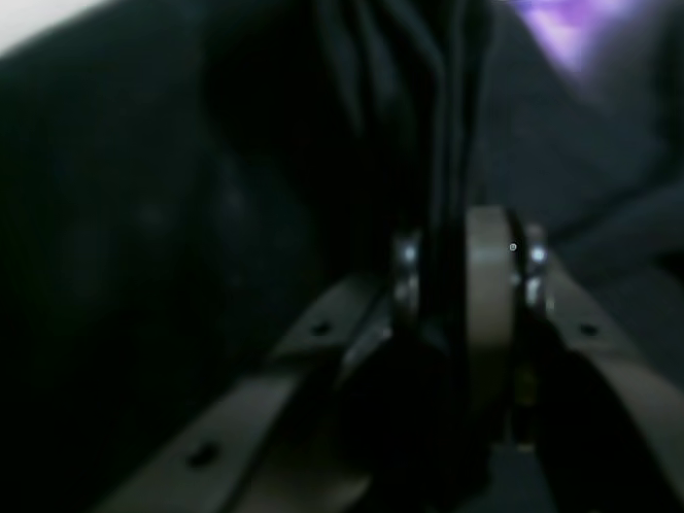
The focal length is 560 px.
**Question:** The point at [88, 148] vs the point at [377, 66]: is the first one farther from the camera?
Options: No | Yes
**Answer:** Yes

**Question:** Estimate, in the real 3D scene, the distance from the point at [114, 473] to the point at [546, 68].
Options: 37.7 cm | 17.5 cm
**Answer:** 17.5 cm

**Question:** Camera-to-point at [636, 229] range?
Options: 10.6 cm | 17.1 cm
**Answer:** 17.1 cm

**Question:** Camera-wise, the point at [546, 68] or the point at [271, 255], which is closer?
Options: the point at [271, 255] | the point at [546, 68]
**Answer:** the point at [271, 255]

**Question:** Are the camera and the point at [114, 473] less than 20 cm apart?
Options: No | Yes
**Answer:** Yes

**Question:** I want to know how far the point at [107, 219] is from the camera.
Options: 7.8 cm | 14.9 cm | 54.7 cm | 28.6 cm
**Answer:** 14.9 cm

